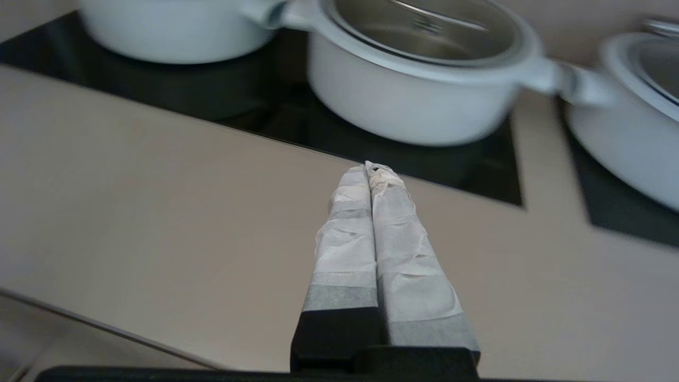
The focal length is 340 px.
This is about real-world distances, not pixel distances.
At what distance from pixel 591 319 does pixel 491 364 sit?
118 mm

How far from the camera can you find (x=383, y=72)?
39.1 centimetres

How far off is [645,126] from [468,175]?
20.7 centimetres

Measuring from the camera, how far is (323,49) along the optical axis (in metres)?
0.438

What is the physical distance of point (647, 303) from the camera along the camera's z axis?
333mm

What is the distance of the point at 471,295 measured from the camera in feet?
1.052

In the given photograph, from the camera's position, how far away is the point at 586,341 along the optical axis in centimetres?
30.2

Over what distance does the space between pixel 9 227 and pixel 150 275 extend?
0.147 metres

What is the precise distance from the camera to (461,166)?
43.6 cm

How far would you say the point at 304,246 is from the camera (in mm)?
337

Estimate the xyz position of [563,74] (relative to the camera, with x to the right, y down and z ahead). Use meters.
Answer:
(0.294, -0.157, 0.447)

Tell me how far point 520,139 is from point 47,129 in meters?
0.617

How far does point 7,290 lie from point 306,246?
0.250m

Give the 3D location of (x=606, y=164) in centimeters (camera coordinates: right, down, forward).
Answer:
(35.1, -3.7, 44.6)

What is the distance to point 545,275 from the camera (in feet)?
1.127

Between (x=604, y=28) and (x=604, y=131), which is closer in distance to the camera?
(x=604, y=131)

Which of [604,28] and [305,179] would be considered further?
[604,28]

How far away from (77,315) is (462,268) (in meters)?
0.341

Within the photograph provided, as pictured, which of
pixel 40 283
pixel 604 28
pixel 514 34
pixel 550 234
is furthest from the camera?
pixel 604 28

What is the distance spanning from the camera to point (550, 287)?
33.4 cm

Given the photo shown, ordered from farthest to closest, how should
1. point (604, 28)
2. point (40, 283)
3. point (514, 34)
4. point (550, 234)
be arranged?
point (604, 28)
point (514, 34)
point (550, 234)
point (40, 283)

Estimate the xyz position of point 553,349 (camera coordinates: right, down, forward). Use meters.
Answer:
(0.185, 0.137, 0.294)

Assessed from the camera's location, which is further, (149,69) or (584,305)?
(149,69)
